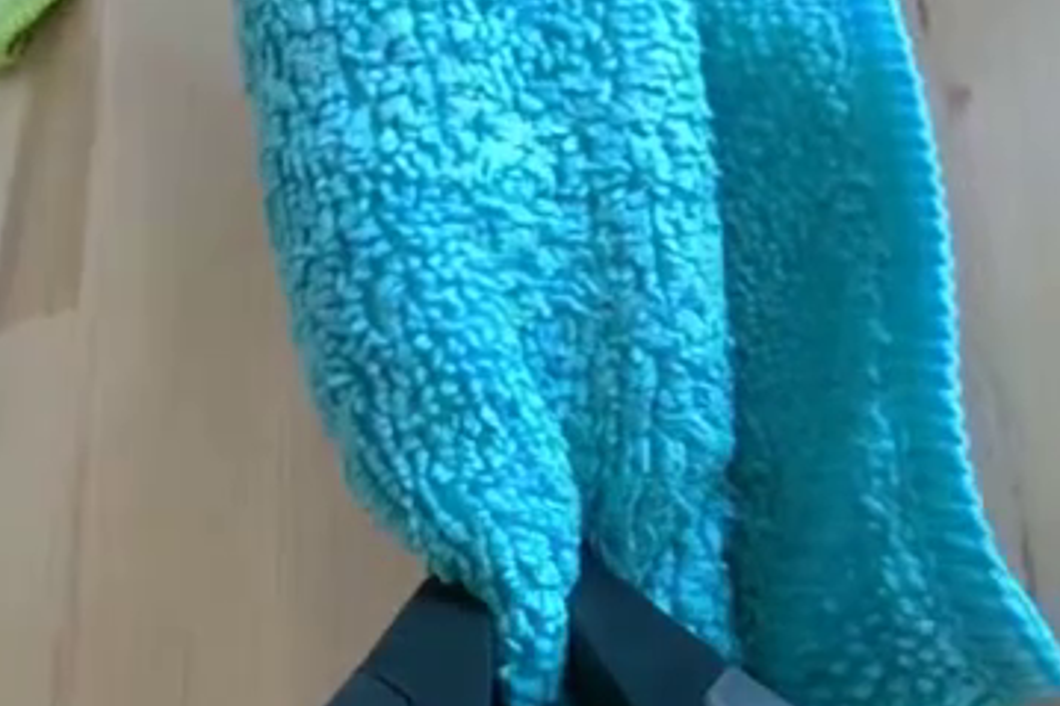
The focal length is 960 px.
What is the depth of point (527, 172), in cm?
10.5
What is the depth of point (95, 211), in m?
0.161
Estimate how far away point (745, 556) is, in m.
0.101
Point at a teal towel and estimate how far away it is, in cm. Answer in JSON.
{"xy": [597, 155], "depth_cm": 10.6}
